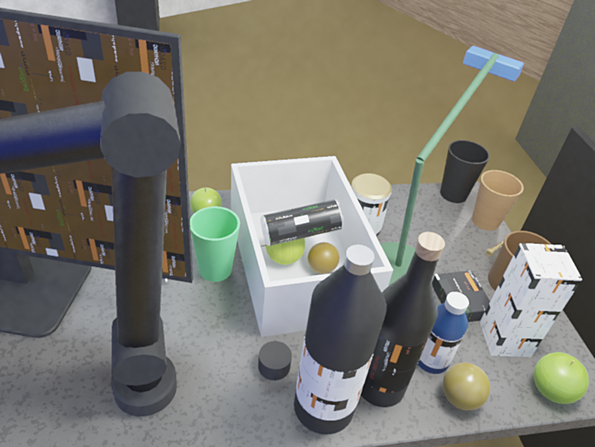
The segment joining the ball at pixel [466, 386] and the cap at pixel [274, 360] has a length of 0.27 m.
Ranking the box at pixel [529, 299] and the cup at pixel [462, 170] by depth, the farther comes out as the cup.
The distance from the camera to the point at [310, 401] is 0.72 m.
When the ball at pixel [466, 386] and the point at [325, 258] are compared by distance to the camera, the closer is the ball at pixel [466, 386].
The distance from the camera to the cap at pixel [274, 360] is 0.80 m.
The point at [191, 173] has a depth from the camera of 2.15 m.
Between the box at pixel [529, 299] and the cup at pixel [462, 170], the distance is 0.38 m.
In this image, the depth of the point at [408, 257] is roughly 1.01 m.
